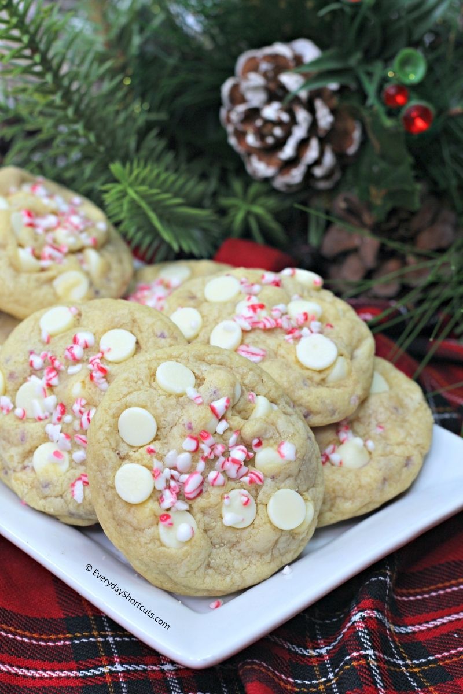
The distance from the camera to the pine branch at (x=160, y=209) comes out to 0.415 metres.
The distance from the camera to the fir sprig at (x=253, y=211) comes out to 0.443 metres.
The distance from the camera to the white chocolate chip at (x=316, y=351) comes out to 0.342 metres.
The distance from the camera to the brown pine cone at (x=284, y=122) comes out to 0.426 metres.
The distance from the camera to the cookie at (x=202, y=472) comes out to 0.311 metres.
The distance from the camera to point (x=320, y=113) comes out to 0.424 metres.
The segment joining the brown pine cone at (x=284, y=122) and the white chocolate chip at (x=316, y=351) has a length of 0.124 metres.
